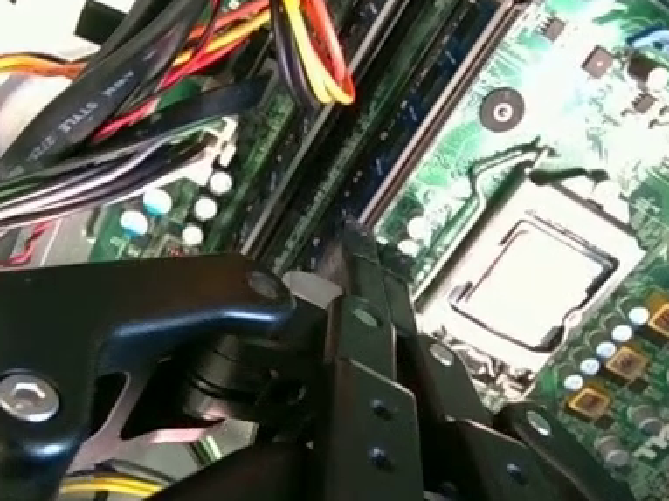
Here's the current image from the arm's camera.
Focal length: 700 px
* **the processor socket breadth:** 5.4 centimeters.
* **depth of the processor socket:** 20.0 centimeters.
